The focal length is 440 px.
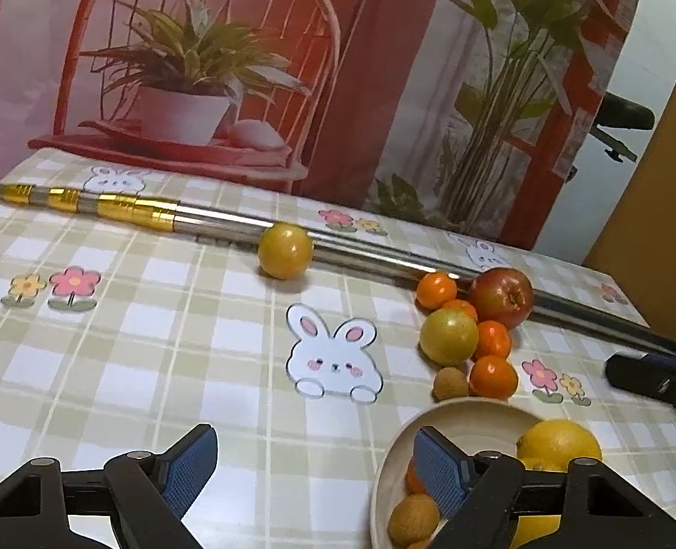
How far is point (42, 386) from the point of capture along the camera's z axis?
0.212 meters

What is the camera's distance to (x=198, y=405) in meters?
0.243

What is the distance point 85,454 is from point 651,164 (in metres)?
0.847

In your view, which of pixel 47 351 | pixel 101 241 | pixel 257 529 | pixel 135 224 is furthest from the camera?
pixel 135 224

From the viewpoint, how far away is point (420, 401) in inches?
11.88

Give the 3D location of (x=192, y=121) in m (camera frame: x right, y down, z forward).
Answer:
(-0.221, -0.243, 0.629)

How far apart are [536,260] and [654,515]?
611 millimetres

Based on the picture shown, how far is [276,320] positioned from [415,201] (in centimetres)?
52.4

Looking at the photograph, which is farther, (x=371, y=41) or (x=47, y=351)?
(x=371, y=41)

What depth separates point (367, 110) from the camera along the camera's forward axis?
2.214 ft

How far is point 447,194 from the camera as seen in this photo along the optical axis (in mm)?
786

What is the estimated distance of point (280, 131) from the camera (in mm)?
672

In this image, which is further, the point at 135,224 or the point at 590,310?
the point at 590,310

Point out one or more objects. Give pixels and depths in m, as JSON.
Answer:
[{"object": "red apple", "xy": [502, 296], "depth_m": 0.374}, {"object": "small brown fruit", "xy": [450, 384], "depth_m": 0.300}, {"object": "checked tablecloth", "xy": [98, 354], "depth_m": 0.247}, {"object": "long metal pole", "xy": [369, 257], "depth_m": 0.412}, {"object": "single yellow fruit", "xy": [286, 251], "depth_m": 0.351}, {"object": "large yellow citrus", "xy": [558, 442], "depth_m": 0.234}]

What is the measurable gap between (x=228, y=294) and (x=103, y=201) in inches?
6.32

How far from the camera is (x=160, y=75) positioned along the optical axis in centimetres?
57.5

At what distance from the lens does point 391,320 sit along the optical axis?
37.2 cm

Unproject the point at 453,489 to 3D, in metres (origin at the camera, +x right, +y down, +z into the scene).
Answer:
(0.031, 0.055, 0.102)
